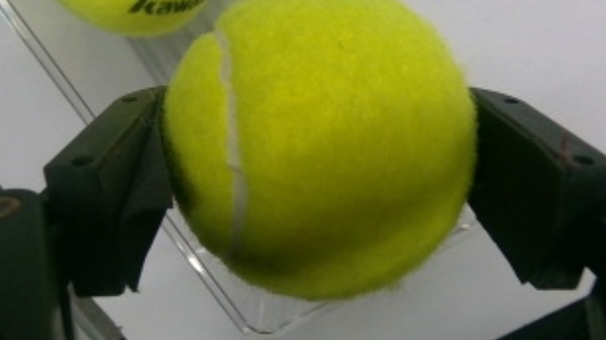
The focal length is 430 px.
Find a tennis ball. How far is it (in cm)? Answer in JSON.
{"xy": [320, 122], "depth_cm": 7.5}
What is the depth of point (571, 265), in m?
0.081
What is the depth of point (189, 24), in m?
0.200
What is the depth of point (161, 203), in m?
0.083
